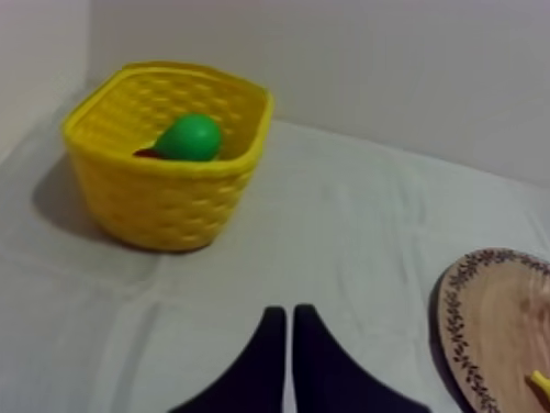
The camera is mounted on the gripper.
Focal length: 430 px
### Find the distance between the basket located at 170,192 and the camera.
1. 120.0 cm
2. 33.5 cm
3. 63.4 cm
2

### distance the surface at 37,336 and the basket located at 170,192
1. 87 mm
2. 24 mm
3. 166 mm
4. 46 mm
3

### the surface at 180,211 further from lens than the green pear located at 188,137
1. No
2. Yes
1

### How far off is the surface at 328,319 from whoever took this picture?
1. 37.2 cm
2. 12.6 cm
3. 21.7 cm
1

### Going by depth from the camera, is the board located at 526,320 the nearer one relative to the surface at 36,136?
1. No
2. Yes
2

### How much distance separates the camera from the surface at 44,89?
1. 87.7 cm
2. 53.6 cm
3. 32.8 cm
2

